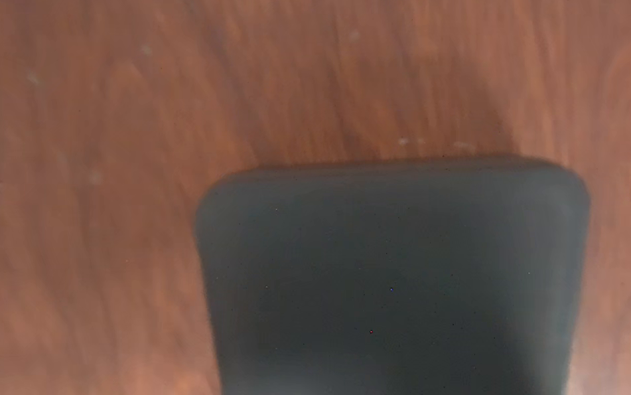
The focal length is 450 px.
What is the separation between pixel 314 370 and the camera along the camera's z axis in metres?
0.094

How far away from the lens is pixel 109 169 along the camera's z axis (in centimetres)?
10.6

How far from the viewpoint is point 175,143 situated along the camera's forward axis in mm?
104

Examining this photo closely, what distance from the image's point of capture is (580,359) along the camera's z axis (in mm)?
104

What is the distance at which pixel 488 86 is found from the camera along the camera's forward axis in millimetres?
95

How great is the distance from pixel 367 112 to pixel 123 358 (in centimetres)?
8.5

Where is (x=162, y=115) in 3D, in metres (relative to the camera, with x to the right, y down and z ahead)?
(-0.032, -0.015, 0.103)

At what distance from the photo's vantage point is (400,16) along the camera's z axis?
0.094 meters

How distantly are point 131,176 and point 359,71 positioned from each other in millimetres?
55

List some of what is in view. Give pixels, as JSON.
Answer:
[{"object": "black pencil case", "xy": [389, 313]}]

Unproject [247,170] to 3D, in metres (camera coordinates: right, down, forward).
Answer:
(-0.014, -0.005, 0.100)

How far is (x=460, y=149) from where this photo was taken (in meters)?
0.097

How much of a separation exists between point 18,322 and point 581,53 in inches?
5.64

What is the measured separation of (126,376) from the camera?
0.385 feet

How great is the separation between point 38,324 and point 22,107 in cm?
4.9

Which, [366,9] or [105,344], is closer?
[366,9]
